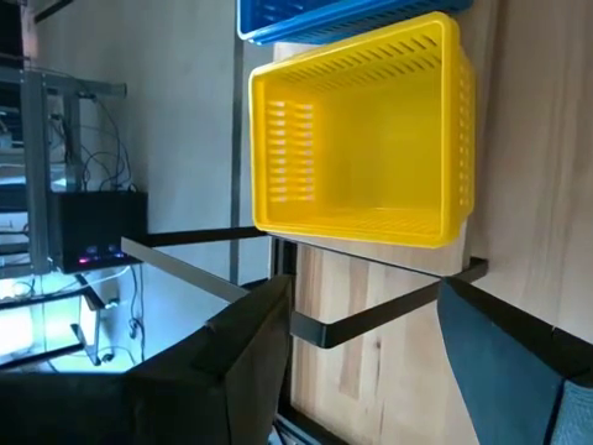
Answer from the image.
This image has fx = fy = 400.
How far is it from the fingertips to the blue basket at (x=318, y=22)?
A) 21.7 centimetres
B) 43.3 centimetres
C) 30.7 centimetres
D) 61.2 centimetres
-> A)
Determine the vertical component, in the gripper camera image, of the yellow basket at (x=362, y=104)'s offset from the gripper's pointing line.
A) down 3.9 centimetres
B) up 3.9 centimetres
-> B)
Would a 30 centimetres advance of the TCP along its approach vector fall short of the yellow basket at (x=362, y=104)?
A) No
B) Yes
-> A)
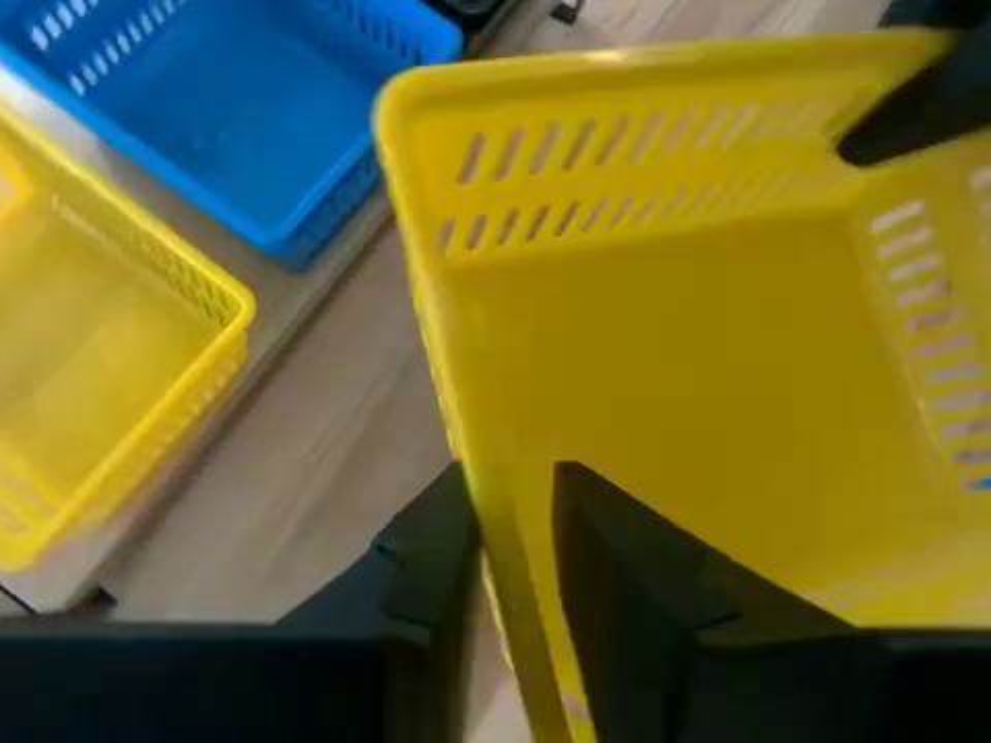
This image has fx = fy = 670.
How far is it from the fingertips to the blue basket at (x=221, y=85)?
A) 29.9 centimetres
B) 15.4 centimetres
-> A)
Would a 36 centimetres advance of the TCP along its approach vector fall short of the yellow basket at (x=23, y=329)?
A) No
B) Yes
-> A)
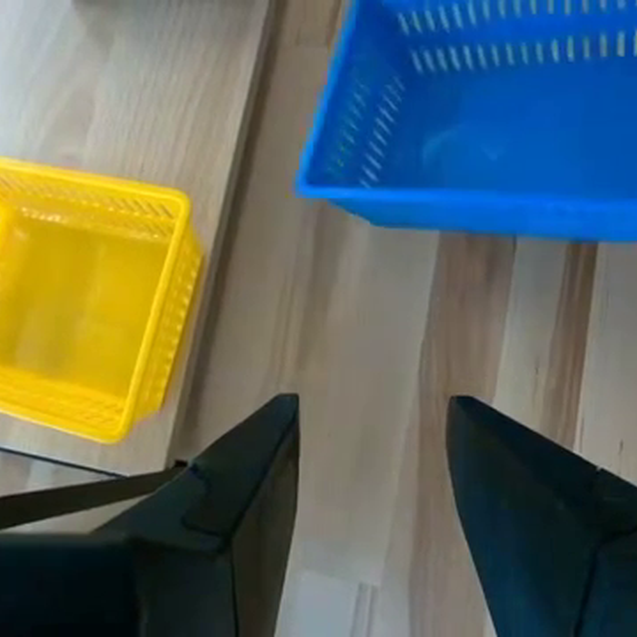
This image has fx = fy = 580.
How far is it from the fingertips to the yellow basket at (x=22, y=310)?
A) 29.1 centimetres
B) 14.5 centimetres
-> A)
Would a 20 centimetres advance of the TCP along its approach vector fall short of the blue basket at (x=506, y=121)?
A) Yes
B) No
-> A)
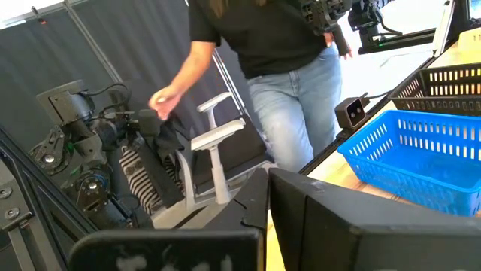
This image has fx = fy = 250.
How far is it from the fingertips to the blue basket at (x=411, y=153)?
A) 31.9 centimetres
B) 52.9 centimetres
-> A)
